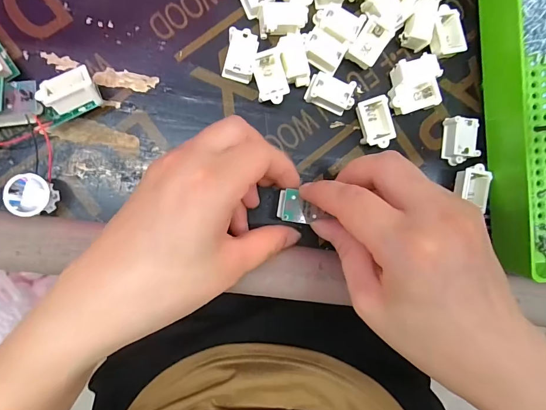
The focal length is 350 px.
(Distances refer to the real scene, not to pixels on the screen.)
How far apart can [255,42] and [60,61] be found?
0.376 feet

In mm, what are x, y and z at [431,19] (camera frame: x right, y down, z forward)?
(97, -114, 217)

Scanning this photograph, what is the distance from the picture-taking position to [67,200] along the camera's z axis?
0.674 feet

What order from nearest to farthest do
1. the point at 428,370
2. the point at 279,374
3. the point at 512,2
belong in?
the point at 428,370, the point at 512,2, the point at 279,374

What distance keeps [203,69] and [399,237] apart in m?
0.15

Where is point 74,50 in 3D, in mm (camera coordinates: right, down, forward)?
(-117, -91, 204)

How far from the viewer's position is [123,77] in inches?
8.19

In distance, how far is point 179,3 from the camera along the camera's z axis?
8.32 inches

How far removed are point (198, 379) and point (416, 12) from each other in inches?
12.06

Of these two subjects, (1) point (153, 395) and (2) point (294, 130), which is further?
(1) point (153, 395)

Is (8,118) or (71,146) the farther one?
(71,146)

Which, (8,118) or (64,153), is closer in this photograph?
(8,118)

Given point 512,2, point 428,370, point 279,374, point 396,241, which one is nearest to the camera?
point 396,241

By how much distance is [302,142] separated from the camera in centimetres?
22.4

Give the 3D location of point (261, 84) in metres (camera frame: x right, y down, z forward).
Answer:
(-0.007, -0.071, 0.207)

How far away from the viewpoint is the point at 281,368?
0.921 ft

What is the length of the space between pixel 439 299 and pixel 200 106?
16.6 centimetres

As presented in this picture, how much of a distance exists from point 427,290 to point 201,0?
204 mm

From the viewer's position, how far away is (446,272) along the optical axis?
0.483 ft

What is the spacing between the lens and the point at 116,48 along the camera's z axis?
20.8cm

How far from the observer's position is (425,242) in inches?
5.62

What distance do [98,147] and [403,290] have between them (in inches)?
7.20

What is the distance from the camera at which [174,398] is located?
28.3cm
